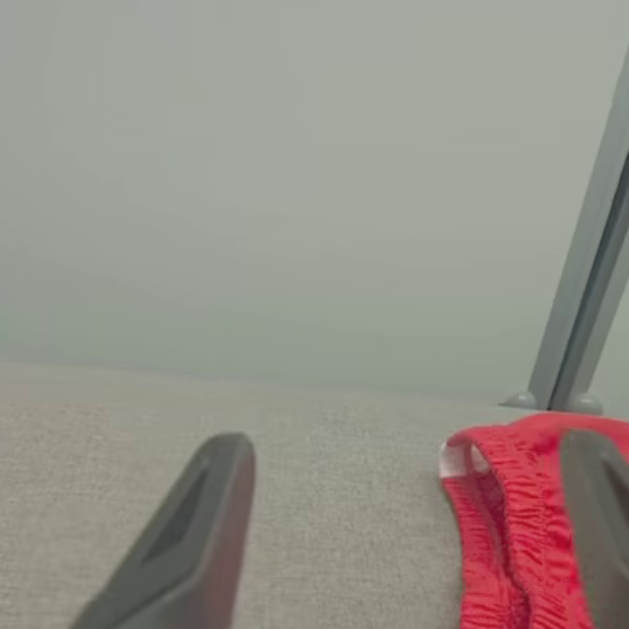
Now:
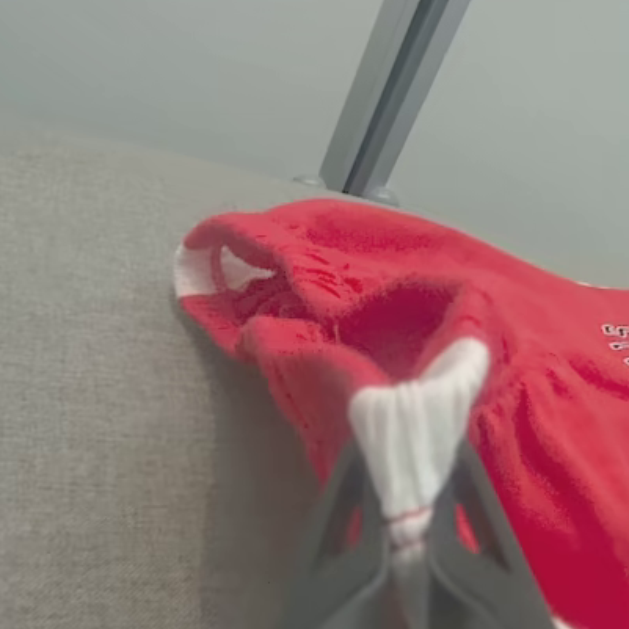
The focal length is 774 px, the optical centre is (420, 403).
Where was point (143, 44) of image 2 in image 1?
[381, 310]
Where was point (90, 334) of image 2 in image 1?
[408, 553]
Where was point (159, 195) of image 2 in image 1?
[429, 437]
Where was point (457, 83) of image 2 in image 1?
out of view
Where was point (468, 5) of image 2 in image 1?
out of view
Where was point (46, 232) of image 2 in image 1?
[362, 478]
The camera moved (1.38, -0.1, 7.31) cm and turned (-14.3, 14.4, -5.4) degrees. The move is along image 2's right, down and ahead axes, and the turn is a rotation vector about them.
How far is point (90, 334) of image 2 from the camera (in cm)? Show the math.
Match in image 1: (408, 553)
Lens distortion: small
Without the rotation = (408, 553) rotated by (14.3, -14.4, 5.4) degrees = (204, 348)
Shift in x = 204 - 90 = 114 px
Pixels from centre = 204 - 420 = -216 px
Depth = (focal length · move right - pixels from centre · move ahead) / shift = (774 · 1.38 - (-216) · 7.31) / 114 = (1068.12 - (-1578.96)) / 114 = 2647.08 / 114 = 23.2 cm
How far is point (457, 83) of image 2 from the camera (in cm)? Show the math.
Match in image 1: out of view, so can't triangulate
Depth ≈ 67.2 cm
